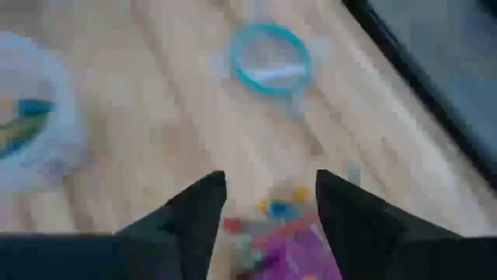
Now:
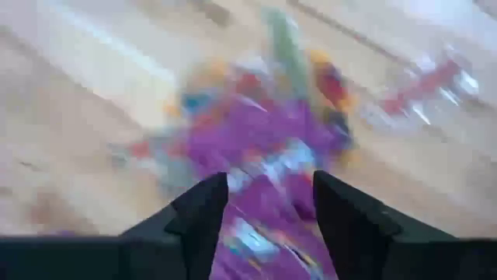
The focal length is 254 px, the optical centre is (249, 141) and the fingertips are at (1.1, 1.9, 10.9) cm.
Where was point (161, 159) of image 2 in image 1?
[246, 242]
